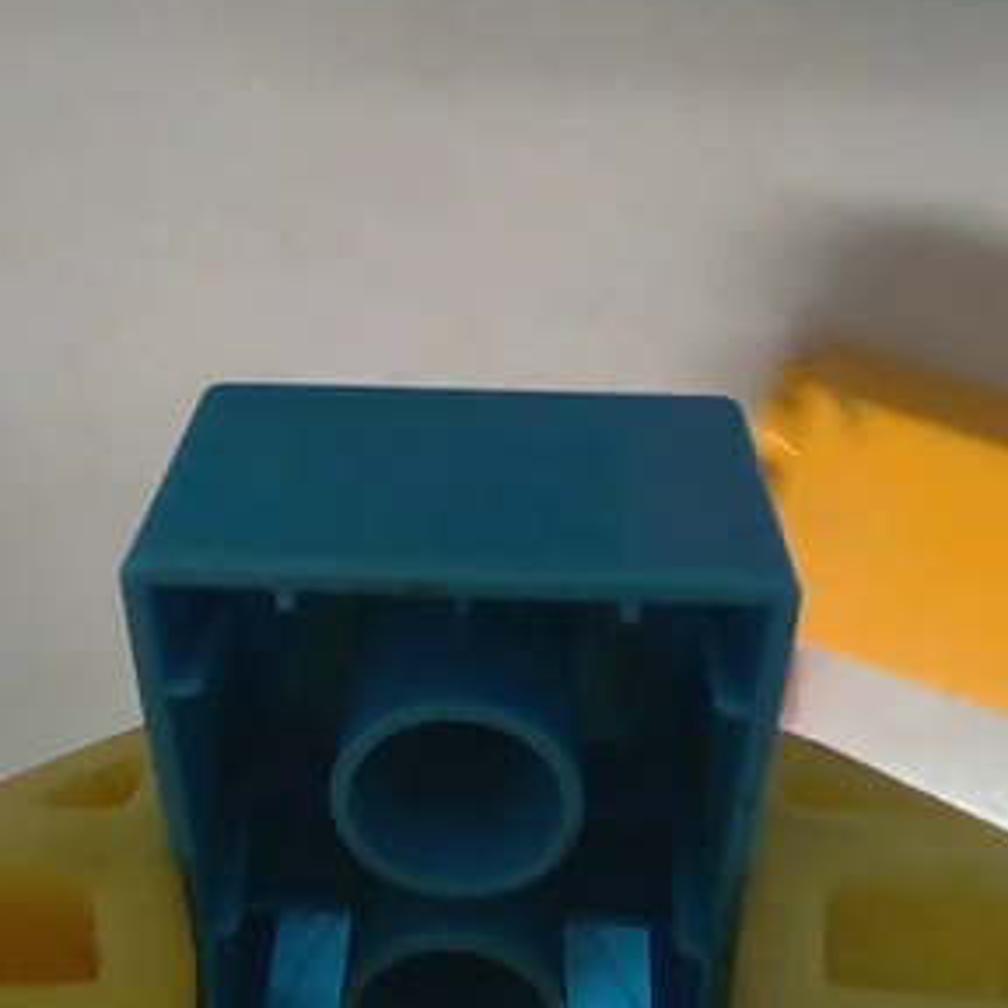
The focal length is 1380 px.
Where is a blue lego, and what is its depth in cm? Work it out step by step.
Pixel: (460, 638)
Edge pixels: (159, 770), (764, 770)
Span in pixels = 764 - 159 = 605 px
Physical span ~ 3.1 cm
Distance from the camera = focal length * physical span / span in pixels = 1380 * 3.1 / 605 = 7.1 cm
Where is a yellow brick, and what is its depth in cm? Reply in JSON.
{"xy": [957, 509], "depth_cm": 16.2}
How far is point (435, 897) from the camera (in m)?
0.076
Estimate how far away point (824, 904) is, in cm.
7.0
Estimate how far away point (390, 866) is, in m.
0.075
